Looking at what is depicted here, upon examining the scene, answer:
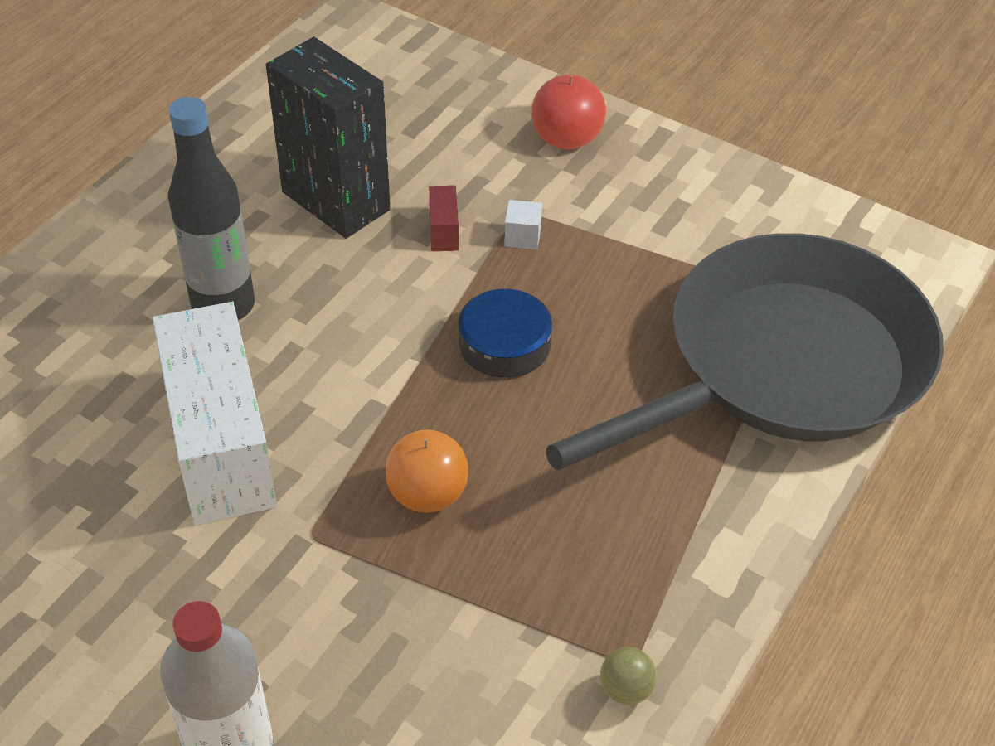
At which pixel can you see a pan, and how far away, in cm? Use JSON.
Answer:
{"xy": [790, 344], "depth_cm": 134.5}

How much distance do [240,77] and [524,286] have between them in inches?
17.34

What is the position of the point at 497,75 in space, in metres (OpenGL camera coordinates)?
(0.000, 0.329, -1.608)

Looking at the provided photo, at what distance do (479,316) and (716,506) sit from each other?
274 mm

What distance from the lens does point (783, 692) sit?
6.595 feet

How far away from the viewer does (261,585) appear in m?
1.17

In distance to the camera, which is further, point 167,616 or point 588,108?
point 588,108

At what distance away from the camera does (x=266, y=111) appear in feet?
5.12

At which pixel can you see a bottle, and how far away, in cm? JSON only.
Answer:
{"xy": [207, 215], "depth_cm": 125.5}

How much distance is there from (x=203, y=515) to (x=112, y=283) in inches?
11.97

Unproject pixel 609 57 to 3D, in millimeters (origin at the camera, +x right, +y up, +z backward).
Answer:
(226, 635, -2934)

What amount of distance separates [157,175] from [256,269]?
0.18 meters

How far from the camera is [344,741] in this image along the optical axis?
108.6cm

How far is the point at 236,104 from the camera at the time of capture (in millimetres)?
1567

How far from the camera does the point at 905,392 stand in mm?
1293

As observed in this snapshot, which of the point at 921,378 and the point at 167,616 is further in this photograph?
the point at 921,378

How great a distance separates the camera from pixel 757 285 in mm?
1392

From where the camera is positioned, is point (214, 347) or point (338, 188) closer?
point (214, 347)

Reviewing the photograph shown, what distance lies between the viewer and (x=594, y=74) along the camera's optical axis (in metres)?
2.90
